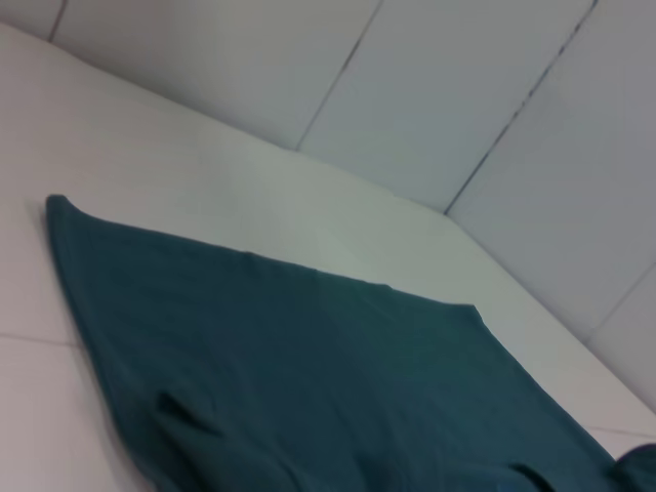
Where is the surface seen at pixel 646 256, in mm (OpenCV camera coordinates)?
(481, 10, 935)

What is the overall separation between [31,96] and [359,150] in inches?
22.41

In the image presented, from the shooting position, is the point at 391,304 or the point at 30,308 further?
the point at 391,304

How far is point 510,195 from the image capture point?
114.2cm

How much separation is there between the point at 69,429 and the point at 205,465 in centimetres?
7.0

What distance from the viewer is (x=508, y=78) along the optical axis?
43.89 inches

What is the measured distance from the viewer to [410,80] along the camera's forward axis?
1038mm

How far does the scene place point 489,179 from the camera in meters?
1.19

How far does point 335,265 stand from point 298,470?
33.8cm

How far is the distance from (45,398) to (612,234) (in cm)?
89.8

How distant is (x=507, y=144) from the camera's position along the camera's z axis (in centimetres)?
117.2

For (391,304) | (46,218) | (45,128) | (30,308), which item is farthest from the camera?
(391,304)

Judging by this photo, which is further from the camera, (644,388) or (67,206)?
(644,388)

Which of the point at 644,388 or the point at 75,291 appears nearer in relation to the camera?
the point at 75,291

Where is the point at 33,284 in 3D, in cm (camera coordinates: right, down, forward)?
(-17.6, 2.1, 38.5)

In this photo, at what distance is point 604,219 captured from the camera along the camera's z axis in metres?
1.00

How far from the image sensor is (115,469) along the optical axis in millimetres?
301

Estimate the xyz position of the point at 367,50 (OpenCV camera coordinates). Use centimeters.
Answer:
(7.2, -31.2, 97.8)

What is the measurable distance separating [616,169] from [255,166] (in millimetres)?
578

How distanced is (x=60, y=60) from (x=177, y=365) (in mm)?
543

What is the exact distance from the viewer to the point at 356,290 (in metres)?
0.65

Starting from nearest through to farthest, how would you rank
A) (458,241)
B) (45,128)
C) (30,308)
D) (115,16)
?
1. (30,308)
2. (45,128)
3. (115,16)
4. (458,241)

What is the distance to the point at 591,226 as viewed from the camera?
1012 millimetres
